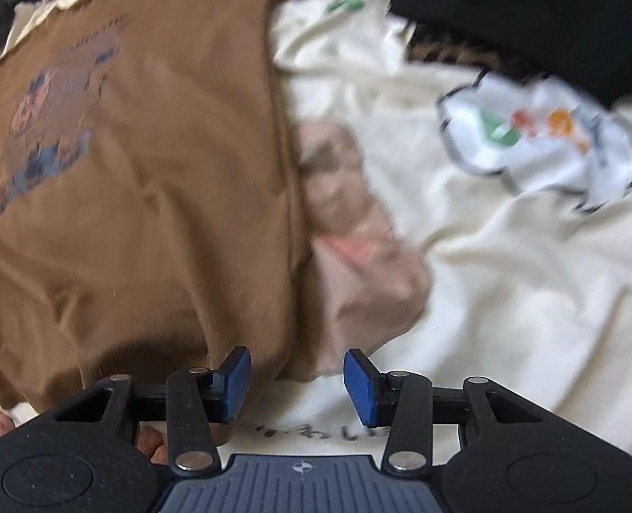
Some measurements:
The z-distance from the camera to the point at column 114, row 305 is 0.224 m.
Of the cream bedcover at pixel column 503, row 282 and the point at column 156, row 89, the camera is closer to the cream bedcover at pixel column 503, row 282.
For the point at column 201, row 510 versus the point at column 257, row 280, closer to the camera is the point at column 201, row 510.
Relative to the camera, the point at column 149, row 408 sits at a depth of 0.081 m.
